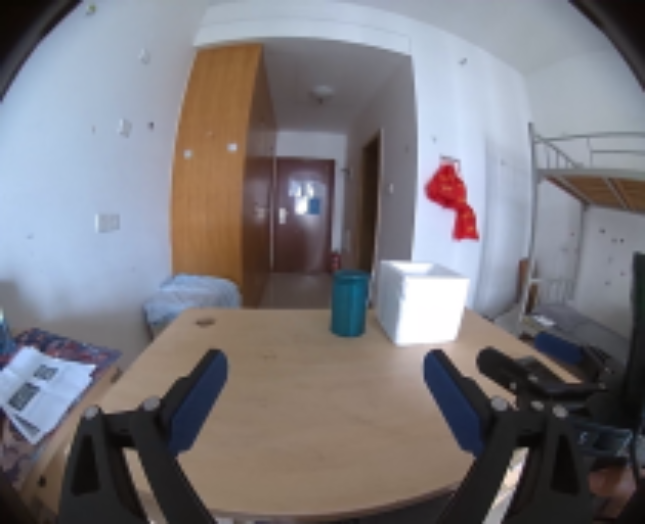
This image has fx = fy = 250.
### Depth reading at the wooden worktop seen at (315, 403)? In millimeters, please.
337

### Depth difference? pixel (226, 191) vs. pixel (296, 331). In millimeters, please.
1017

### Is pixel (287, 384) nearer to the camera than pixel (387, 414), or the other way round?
pixel (387, 414)

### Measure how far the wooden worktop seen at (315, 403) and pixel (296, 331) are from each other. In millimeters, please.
258

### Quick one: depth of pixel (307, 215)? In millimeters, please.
4155

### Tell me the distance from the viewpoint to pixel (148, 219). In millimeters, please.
1268

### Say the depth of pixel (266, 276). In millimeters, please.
3619

